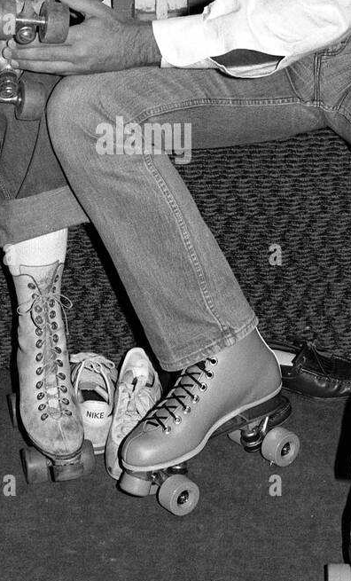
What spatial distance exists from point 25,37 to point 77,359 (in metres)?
0.58

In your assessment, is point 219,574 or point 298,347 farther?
point 298,347

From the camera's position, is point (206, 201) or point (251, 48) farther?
point (206, 201)

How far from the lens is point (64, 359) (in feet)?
5.49

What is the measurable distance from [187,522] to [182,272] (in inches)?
14.3

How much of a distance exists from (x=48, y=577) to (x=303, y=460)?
0.44m

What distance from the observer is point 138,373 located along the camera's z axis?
1.74m

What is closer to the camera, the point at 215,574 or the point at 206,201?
the point at 215,574

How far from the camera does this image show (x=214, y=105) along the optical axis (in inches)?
63.3

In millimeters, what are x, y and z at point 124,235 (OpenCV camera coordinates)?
(-68, -73, 1522)

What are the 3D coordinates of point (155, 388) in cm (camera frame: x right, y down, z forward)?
(-3, 15, 175)

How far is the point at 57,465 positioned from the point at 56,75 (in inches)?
22.3

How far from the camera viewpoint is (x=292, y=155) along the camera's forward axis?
183 cm

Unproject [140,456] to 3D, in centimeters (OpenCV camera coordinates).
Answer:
(-5, 22, 154)

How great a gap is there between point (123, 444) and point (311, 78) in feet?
1.91

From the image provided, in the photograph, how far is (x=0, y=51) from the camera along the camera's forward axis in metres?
1.45

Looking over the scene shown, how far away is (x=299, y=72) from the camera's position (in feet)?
5.38

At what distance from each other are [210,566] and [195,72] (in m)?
0.67

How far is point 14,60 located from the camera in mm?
1459

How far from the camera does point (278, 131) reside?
1.69 m

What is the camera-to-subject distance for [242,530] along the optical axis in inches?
63.4
